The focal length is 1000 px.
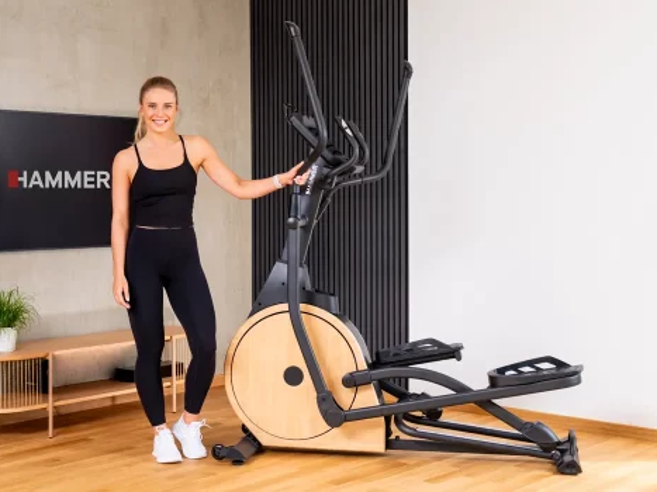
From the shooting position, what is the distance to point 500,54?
16.4 ft

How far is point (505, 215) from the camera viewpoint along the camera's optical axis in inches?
196

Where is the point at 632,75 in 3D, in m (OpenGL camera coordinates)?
(1.36, 0.77, -4.53)

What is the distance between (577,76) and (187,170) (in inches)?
74.2

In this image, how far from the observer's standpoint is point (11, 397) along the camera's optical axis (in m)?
4.72

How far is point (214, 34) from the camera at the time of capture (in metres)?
5.95

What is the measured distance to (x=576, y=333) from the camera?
4739 millimetres

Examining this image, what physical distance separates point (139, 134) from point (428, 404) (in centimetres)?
168

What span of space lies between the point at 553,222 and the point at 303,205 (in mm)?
1327

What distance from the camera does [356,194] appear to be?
18.4 ft

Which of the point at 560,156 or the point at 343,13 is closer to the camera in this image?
the point at 560,156

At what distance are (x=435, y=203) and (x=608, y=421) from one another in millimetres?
1405

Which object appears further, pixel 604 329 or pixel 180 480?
pixel 604 329

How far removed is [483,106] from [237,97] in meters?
1.70

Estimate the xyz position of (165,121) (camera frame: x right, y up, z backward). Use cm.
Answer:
(-68, 52, -415)

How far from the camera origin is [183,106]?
5783mm

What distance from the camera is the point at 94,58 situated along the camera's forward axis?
5.33 meters

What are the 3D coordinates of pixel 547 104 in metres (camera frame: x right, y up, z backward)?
(1.05, 0.67, -4.81)

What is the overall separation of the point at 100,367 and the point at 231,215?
127 cm

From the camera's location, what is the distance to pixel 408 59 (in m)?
5.38

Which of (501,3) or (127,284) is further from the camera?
(501,3)

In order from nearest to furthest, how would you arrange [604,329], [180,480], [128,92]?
[180,480]
[604,329]
[128,92]

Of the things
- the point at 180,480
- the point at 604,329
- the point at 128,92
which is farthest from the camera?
the point at 128,92
